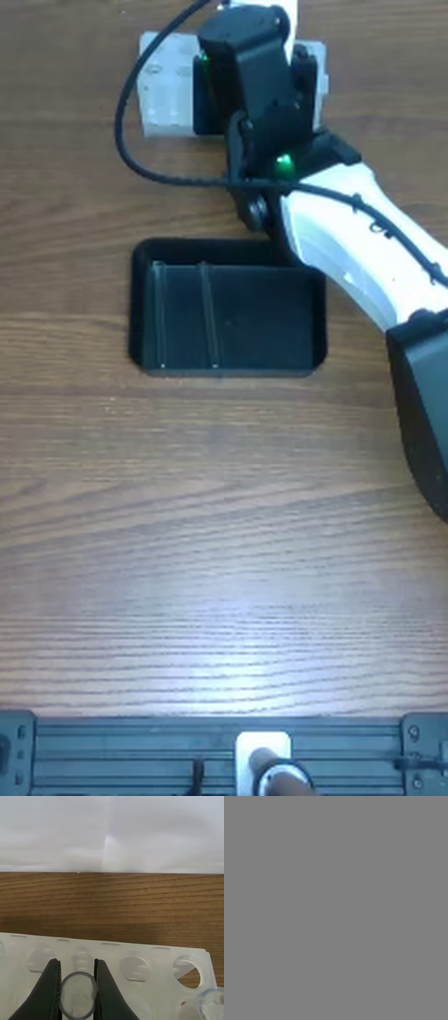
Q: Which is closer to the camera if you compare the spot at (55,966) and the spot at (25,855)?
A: The spot at (55,966)
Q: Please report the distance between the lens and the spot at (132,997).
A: Approx. 11.3 centimetres
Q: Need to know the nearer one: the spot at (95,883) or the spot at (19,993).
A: The spot at (19,993)
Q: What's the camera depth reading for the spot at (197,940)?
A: Approx. 24.1 centimetres
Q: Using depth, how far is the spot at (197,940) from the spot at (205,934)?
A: Approx. 1.3 centimetres
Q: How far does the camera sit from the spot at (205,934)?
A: Approx. 24.7 centimetres
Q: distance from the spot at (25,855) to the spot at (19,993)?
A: Approx. 19.4 centimetres
